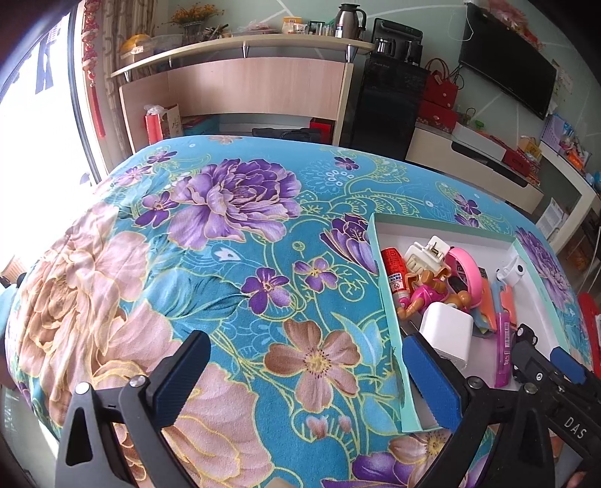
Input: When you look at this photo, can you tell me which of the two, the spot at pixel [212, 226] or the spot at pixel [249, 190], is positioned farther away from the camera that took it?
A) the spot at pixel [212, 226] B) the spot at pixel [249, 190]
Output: B)
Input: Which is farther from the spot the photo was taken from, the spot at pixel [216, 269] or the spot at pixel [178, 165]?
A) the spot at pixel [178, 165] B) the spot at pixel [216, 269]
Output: A)
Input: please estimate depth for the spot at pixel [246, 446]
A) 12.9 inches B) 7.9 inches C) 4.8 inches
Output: C)
